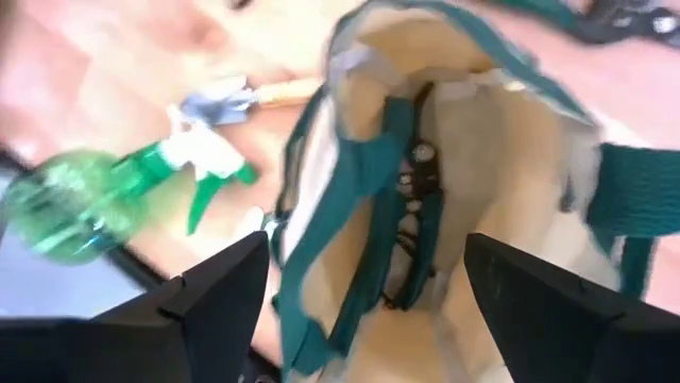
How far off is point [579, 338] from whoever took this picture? 0.063 m
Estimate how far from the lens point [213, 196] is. 0.287 m
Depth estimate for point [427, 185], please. 0.256 m
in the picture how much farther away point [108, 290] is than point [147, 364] 0.316 m
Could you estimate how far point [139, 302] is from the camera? 0.063 m
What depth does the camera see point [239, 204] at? 0.302 m
